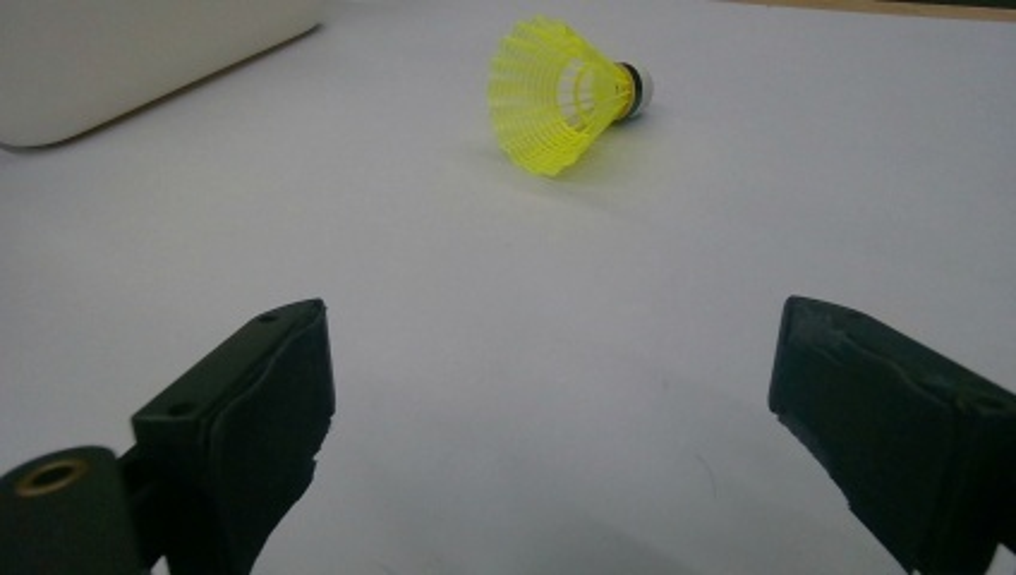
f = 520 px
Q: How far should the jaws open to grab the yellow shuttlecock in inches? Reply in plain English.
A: Maybe 2.3 in.
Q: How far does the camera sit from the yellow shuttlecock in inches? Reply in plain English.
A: I'd say 10.1 in.
